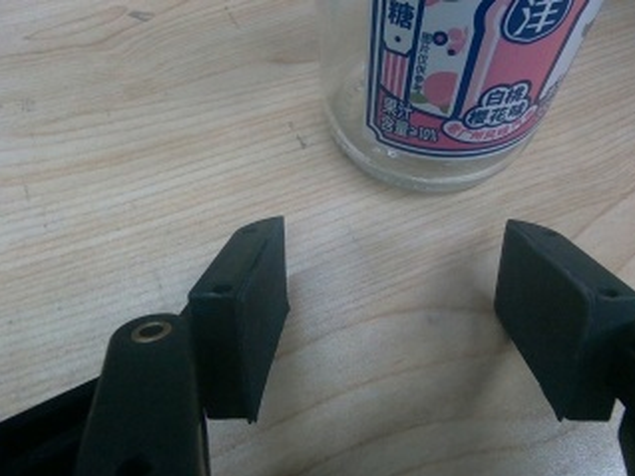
<question>Need depth of the point at (550, 148) from the camera. Answer in centimetres.</question>
<answer>12.8</answer>
<question>I'd like the distance from the camera to the point at (536, 72). Answer in centimetres.</question>
<answer>8.3</answer>
<question>what is distance between the point at (377, 263) and the point at (98, 293)
Answer in centimetres.</question>
<answer>7.2</answer>
<question>At what distance from the camera does the point at (526, 192) appear in centimetres?</question>
<answer>12.1</answer>
<question>please estimate depth for the point at (22, 166)
Answer in centimetres.</question>
<answer>13.6</answer>
